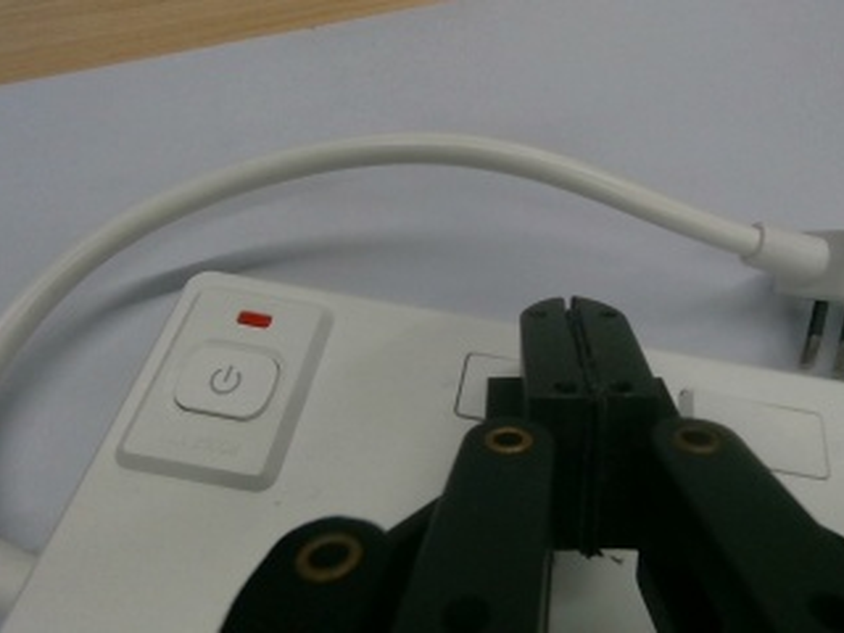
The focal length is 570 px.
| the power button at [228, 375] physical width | 1.8 centimetres |
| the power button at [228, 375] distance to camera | 10.9 centimetres |
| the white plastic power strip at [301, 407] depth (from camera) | 11.0 centimetres |
